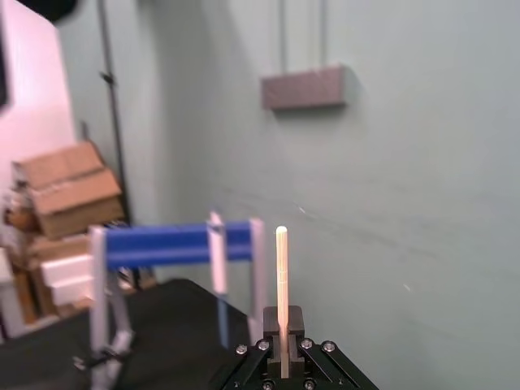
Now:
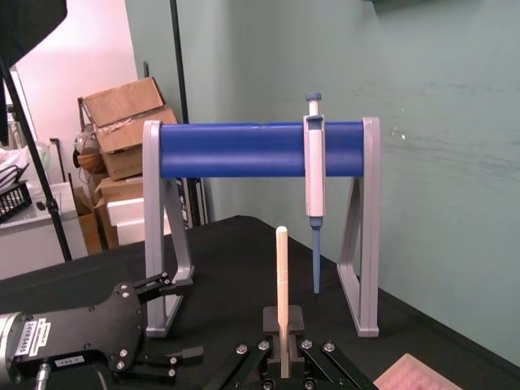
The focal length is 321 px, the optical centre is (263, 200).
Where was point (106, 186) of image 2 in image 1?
[41, 247]
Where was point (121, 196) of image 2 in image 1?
[57, 256]
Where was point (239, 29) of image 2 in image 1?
[172, 110]
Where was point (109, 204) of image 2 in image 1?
[43, 264]
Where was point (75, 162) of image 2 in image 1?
[6, 220]
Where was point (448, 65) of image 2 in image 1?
[323, 162]
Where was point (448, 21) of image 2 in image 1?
[320, 132]
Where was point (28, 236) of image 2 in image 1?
out of view
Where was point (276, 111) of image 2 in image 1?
[206, 181]
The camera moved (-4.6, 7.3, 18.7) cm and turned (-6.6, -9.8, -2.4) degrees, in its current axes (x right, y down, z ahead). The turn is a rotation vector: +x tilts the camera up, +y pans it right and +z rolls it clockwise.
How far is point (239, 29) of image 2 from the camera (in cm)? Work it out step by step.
In image 1: (172, 110)
Lens distortion: small
With the camera's turn undone = (172, 110) rotated by (6.6, 9.8, 2.4) degrees = (231, 70)
Disparity in y = 70 − 29 = 41 px
Pixels from centre = 70 − 200 = -130 px
Depth = (focal length × move down − pixels from centre × move ahead) / disparity = (321 × 7.3 − (-130) × 18.7) / 41 = (2343.3 − (-2431)) / 41 = 4774.3 / 41 = 116.4 cm
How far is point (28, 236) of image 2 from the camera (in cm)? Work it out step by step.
In image 1: out of view, so can't triangulate
Depth ≈ 99.6 cm
